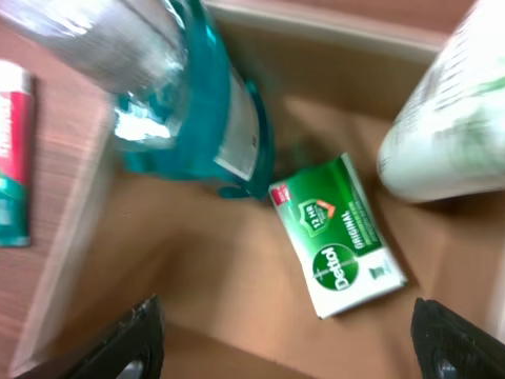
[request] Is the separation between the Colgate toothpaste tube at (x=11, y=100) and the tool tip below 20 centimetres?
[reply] nope
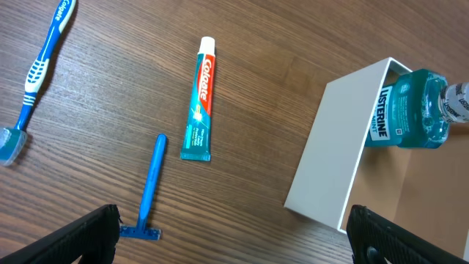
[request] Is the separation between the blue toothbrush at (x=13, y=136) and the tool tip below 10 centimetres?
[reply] nope
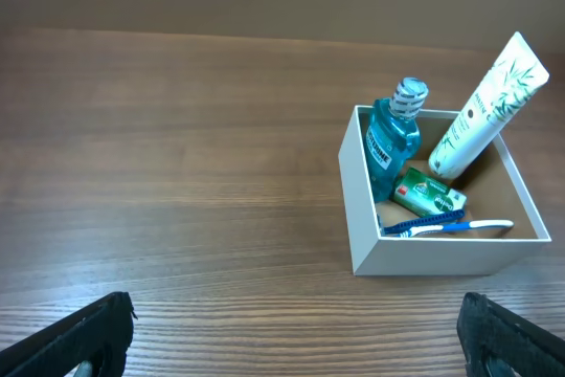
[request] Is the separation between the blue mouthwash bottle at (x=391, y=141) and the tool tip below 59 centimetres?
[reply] yep
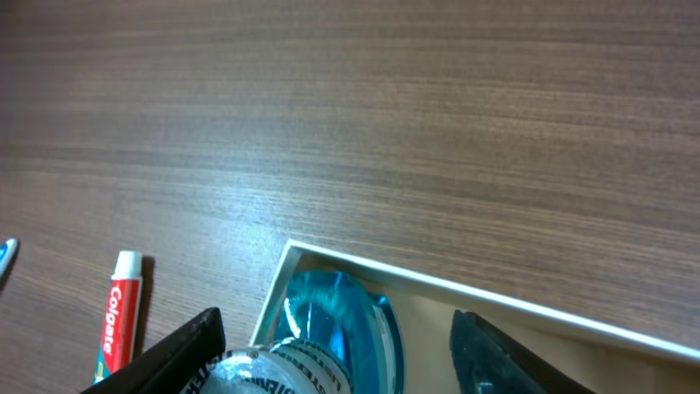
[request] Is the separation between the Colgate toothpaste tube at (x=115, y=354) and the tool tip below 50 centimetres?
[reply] yep
